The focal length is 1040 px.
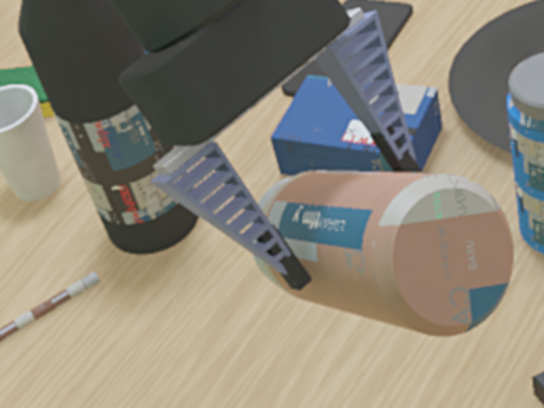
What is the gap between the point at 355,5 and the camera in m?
1.094

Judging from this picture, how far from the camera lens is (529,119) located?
0.735 m

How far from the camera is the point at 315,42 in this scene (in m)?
0.504

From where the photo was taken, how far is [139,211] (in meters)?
0.872
